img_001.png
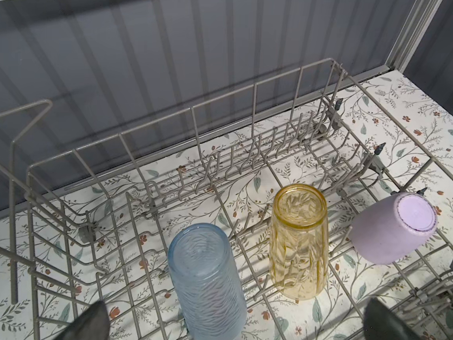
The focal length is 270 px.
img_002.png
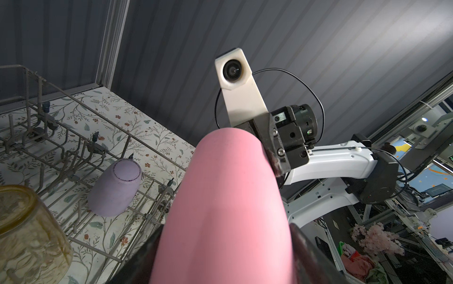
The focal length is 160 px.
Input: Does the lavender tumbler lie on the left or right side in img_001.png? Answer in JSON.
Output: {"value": "right"}
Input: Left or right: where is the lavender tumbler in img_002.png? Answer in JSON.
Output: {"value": "left"}
